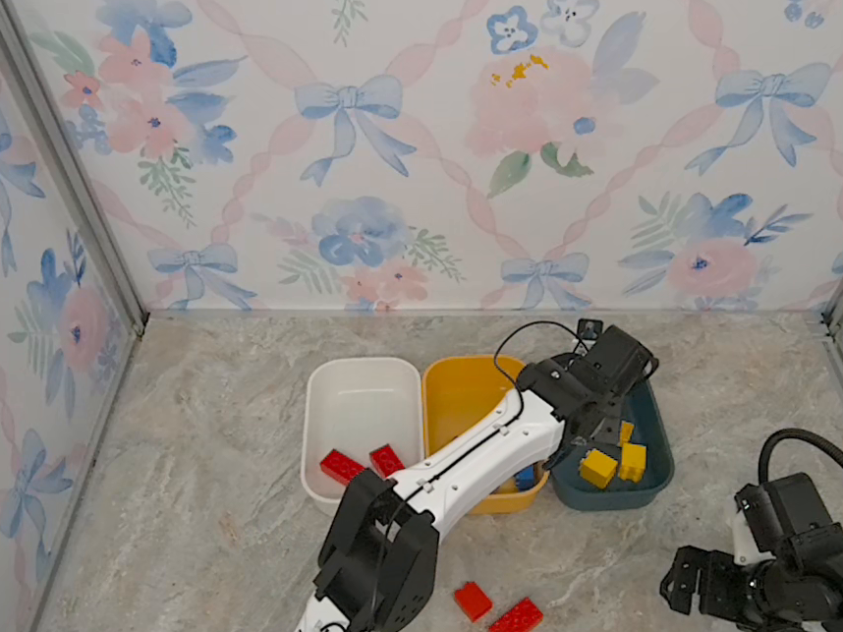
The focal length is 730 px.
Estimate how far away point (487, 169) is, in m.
1.061
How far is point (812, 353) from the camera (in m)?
1.188
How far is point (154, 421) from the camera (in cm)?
109.8
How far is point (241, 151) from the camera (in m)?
1.033
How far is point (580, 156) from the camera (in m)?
1.046
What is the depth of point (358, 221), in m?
1.133
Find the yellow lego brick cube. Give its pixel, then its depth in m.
(598, 469), 1.012 m
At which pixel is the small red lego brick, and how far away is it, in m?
(475, 603), 0.913 m
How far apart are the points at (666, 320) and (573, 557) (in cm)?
47.8
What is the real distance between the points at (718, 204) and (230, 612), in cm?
89.9
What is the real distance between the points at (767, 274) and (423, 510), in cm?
86.7
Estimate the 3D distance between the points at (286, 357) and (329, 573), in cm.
59.0
